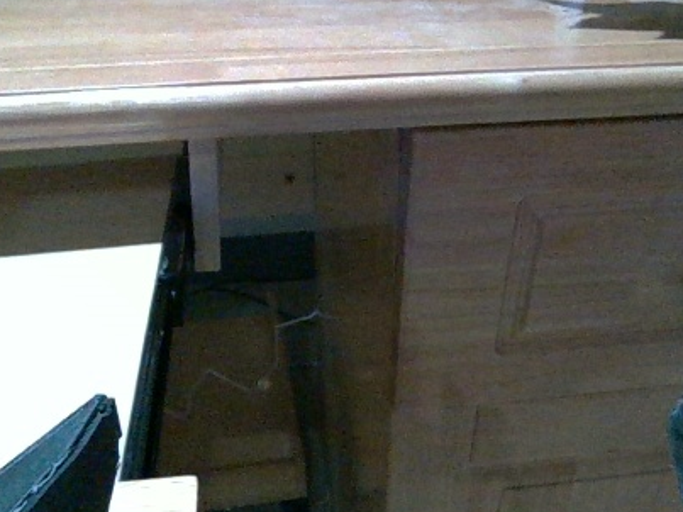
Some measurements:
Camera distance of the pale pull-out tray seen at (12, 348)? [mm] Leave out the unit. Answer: 264
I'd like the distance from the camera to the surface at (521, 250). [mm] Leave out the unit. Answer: 388
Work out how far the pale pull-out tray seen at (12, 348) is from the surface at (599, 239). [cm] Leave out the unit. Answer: 31.0
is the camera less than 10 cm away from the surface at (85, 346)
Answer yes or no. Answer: No.
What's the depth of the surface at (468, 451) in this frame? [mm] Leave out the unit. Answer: 480
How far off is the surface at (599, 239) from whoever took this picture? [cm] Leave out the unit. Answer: 39.1
